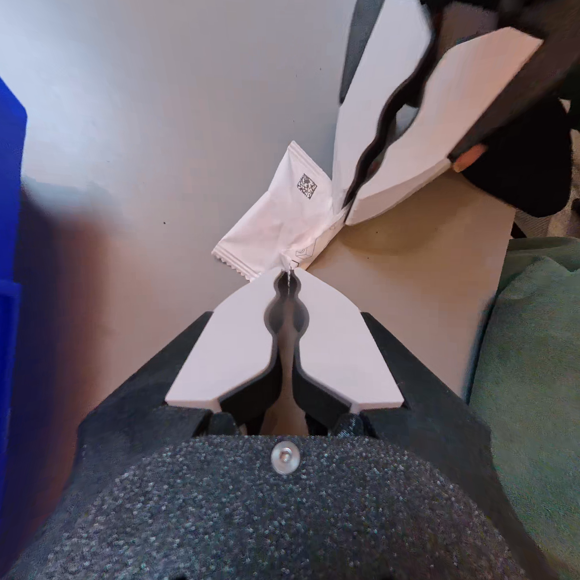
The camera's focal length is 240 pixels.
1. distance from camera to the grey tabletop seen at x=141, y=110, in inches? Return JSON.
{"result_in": 4.9}
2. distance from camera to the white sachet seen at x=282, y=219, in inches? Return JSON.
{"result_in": 5.5}
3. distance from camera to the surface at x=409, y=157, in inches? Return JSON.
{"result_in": 4.4}
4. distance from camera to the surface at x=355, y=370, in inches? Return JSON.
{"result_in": 2.8}
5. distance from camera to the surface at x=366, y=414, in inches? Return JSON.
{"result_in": 2.4}
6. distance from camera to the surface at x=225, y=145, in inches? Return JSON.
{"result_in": 5.5}
